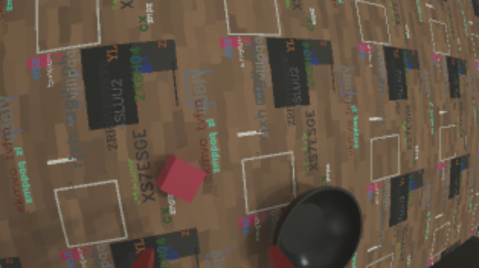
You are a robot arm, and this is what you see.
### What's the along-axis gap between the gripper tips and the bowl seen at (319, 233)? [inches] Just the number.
5.1

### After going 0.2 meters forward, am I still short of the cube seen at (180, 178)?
No

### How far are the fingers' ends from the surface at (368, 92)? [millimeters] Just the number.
283

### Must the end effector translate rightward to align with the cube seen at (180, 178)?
No

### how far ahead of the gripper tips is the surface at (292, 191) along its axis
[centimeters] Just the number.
13.9

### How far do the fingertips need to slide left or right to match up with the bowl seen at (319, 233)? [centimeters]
12.4 to the right

